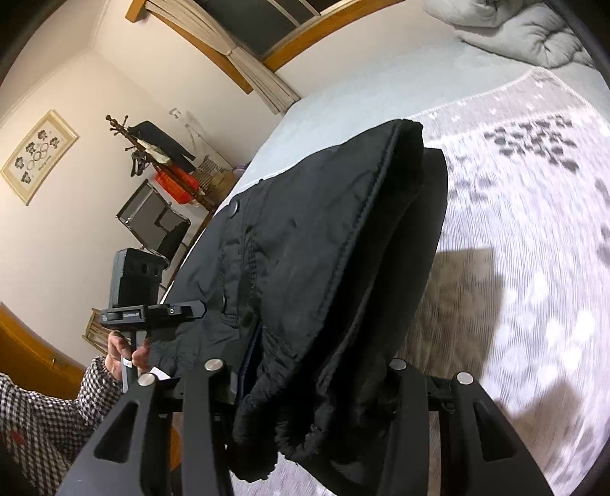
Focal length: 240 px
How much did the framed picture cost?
Can't tell from the photo.
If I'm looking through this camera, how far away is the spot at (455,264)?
about 0.20m
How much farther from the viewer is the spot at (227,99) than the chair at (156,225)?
about 0.26m
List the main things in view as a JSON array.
["black garment", "gripper jaws", "bed", "floral bed cover", "folded grey bedding", "window", "curtain", "framed picture", "coat rack", "chair", "hand-held device", "person's hand and checked sleeve"]
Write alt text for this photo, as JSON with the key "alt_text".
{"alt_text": "A gripper holds a piece of black clothing over a bed with a pale floral cover, while a person in a checked sleeve holds a second device at the left."}
